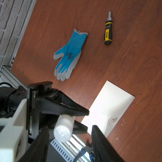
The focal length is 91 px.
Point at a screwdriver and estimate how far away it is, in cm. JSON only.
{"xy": [108, 32], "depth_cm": 34.1}
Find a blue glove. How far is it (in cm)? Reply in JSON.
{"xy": [69, 55], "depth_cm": 42.1}
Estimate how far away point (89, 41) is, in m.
0.397
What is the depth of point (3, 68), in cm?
63.0
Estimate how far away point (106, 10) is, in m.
0.371
